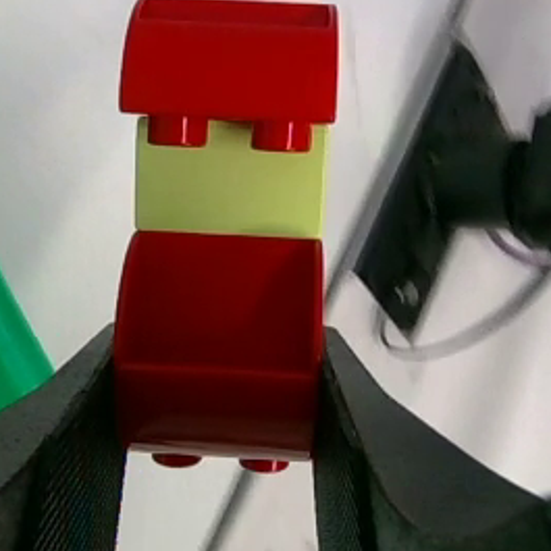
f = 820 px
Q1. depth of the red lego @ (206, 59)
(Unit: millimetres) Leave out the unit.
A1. 117

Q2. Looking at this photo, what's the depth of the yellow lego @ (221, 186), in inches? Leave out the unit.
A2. 5.0

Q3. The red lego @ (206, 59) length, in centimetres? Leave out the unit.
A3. 3.0

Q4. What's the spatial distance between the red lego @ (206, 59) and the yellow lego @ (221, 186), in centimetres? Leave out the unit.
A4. 2.1

